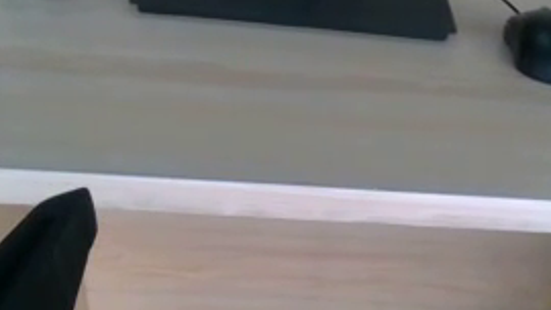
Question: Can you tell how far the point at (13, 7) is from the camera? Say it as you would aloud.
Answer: eighteen inches

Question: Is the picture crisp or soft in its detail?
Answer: It is rather soft, with the fine wood grain looking smeared.

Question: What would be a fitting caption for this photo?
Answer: A close view of a pale wood-grain surface with dark objects around its edges.

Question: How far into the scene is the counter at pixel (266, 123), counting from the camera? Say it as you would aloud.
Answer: thirteen inches

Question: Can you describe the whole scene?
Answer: A pale, wood-grain surface fills most of the upper part of the view, with a bright front edge running across the photo and a lighter tan wood-look area below it. A flat black object is partly visible at the top, and a rounded black object with a thin cord sits at the top right. A dark, pointed shape that is probably part of the gripper pokes in at the lower left.

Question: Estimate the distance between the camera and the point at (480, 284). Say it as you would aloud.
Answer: thirty-six inches

